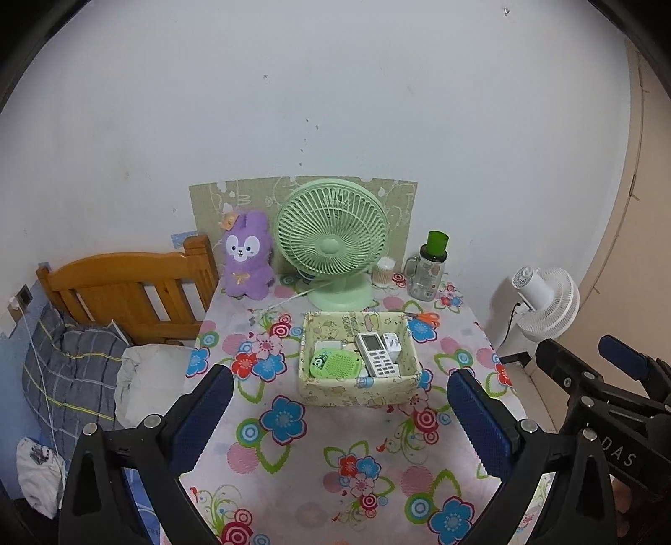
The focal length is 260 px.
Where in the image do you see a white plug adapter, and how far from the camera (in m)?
(392, 343), 0.485 m

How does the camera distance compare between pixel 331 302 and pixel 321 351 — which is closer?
pixel 321 351

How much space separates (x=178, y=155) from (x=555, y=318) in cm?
121.1

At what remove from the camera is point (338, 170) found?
1.907ft

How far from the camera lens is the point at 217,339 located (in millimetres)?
543

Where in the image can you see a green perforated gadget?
(335, 364)

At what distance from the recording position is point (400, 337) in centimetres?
49.4

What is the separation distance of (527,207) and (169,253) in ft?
3.787

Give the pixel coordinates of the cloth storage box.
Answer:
(359,387)

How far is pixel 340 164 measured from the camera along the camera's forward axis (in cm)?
57.2

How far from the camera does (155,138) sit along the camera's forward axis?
441 millimetres

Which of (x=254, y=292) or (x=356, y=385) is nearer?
(x=356, y=385)

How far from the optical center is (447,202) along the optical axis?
2.157ft

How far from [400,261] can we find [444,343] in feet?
0.996

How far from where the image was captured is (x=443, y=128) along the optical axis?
20.37 inches

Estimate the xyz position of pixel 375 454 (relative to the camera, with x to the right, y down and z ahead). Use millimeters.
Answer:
(63, 271, 369)

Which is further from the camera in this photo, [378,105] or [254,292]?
[254,292]

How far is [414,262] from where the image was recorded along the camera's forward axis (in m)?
0.655

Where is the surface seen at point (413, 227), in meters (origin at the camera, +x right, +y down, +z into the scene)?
(0.214, -0.189, 0.701)

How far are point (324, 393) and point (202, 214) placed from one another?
21.59 inches

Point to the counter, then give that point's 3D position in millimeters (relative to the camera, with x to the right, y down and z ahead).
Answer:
(377, 481), at (63, 302, 330)
